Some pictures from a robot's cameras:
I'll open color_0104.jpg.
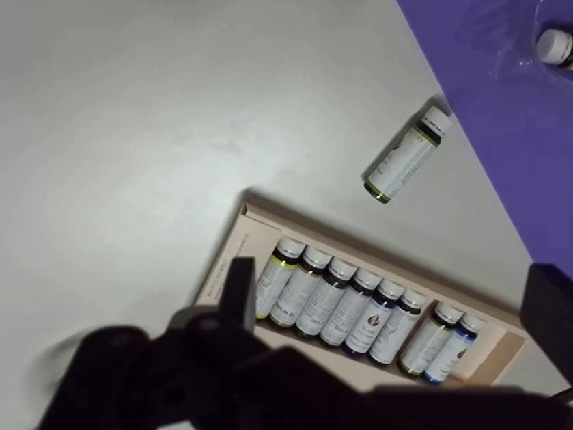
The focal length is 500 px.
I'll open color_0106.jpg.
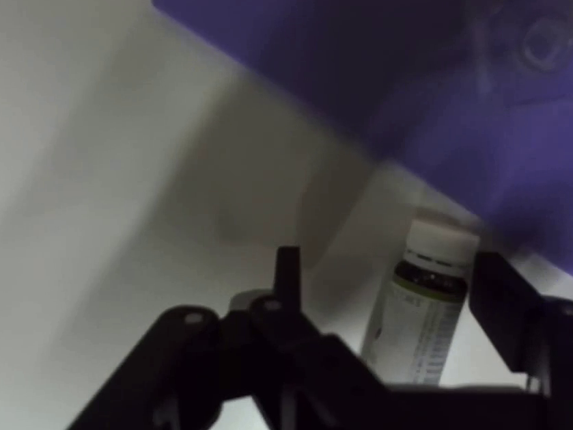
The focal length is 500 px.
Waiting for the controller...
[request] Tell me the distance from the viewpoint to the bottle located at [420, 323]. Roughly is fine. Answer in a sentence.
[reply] The camera is separated from the bottle located at [420, 323] by 0.16 m.
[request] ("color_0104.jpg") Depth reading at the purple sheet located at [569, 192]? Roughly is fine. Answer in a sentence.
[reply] The depth of the purple sheet located at [569, 192] is 0.42 m.
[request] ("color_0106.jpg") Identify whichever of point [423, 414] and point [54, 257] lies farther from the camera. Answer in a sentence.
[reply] Between point [423, 414] and point [54, 257], the more distant from the lens is point [54, 257].
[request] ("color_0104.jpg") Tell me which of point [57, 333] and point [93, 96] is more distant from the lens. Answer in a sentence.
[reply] Of the pair point [57, 333] and point [93, 96], the one farther out is point [57, 333].
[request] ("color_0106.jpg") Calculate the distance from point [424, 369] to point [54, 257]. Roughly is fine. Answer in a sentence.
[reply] The direct distance between point [424, 369] and point [54, 257] works out to 0.13 m.
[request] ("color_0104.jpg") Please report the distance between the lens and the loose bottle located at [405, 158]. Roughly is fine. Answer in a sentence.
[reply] The range from the camera to the loose bottle located at [405, 158] is 0.37 m.
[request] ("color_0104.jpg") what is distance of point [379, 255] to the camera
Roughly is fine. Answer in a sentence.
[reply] From where the picture was taken, point [379, 255] is about 0.43 m away.
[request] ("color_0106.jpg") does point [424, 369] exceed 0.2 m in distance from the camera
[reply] nope
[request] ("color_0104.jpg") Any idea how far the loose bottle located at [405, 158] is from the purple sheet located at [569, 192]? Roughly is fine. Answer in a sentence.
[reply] Taking depth into account, the loose bottle located at [405, 158] and the purple sheet located at [569, 192] are 0.16 m apart.
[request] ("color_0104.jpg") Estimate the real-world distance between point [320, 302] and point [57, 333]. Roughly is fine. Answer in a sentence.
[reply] The vector from point [320, 302] to point [57, 333] has a length of 0.22 m.
